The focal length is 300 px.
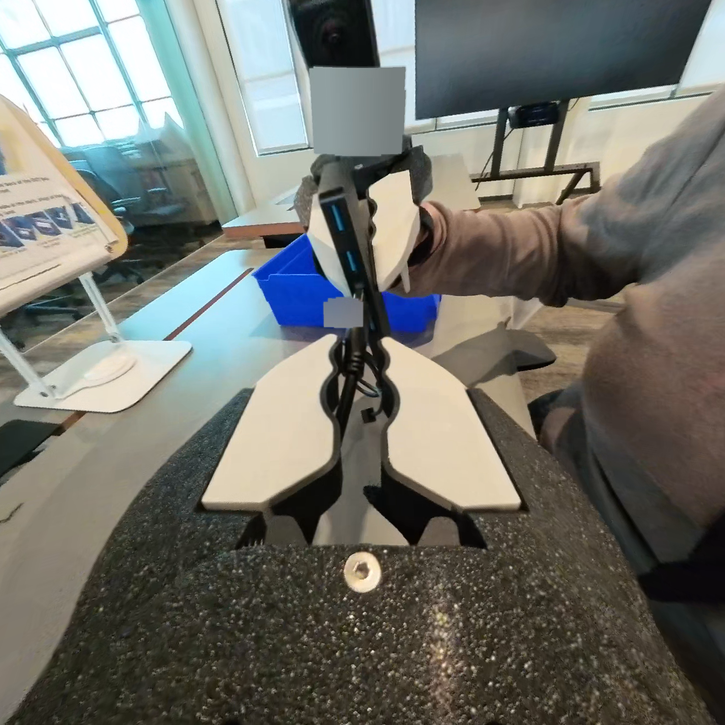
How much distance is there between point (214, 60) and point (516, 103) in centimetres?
338.2

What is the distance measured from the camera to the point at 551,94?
82.27 inches

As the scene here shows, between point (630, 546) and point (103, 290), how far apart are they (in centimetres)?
376.4

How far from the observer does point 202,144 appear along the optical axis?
364.1 centimetres

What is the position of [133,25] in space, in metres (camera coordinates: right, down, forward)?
(-2.468, -3.632, 3.278)

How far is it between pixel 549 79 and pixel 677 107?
6.700ft

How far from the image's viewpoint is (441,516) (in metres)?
0.06

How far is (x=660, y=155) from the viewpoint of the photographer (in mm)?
240

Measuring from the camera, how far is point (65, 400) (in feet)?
1.48

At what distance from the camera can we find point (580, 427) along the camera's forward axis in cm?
27.5

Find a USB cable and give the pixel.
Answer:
(350,366)

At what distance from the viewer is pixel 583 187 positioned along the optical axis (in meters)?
3.44

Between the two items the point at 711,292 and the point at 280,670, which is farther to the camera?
the point at 711,292

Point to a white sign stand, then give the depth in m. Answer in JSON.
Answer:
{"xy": [106, 364], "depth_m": 0.502}

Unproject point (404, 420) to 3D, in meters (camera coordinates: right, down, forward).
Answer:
(0.011, 0.016, 0.083)

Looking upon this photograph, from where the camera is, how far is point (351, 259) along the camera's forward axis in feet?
0.45

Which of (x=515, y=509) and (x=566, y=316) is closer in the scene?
(x=515, y=509)

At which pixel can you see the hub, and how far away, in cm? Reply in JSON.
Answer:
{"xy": [345, 235], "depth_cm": 12.5}

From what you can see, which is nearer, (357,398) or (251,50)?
(357,398)

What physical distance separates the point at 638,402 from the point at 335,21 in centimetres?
28.9
